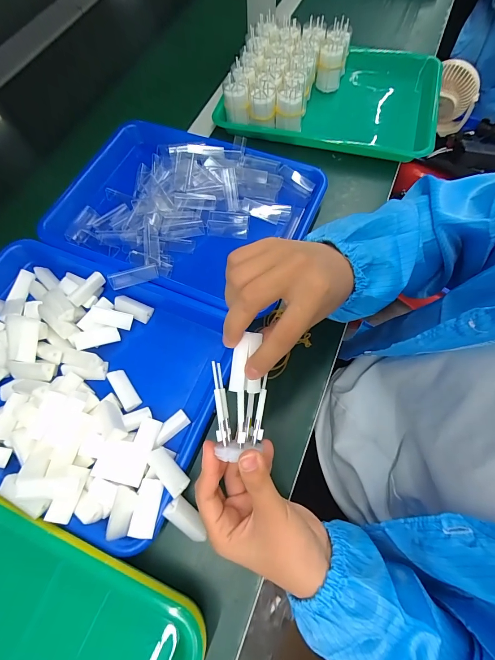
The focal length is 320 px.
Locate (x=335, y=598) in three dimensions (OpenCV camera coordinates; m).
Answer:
(0.061, 0.185, 0.218)

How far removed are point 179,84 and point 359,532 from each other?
1015mm

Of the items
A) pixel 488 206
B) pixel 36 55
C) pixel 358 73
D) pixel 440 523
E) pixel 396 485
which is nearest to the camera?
pixel 440 523

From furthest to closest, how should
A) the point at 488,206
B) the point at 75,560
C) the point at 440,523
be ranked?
1. the point at 488,206
2. the point at 75,560
3. the point at 440,523

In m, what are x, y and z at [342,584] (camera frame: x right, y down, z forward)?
(0.066, 0.177, 0.221)

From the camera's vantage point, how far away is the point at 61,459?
29.3cm

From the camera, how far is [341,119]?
619 millimetres

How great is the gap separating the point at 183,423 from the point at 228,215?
0.275 metres

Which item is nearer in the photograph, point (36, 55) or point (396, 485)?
point (396, 485)

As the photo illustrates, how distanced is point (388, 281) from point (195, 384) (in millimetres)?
223

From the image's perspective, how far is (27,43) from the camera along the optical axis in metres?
0.734

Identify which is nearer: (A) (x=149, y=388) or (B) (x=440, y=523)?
(B) (x=440, y=523)

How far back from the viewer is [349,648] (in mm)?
215

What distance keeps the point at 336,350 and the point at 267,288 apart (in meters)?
0.190

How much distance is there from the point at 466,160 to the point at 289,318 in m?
0.986

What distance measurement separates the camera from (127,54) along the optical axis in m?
0.779

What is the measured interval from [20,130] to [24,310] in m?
0.798

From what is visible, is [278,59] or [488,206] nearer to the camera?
[488,206]

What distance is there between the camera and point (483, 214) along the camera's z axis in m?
0.290

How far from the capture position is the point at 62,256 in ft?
1.317

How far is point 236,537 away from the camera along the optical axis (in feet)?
0.780

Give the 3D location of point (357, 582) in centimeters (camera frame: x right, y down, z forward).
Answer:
(7.6, 17.4, 21.9)

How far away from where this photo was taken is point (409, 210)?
0.305 metres
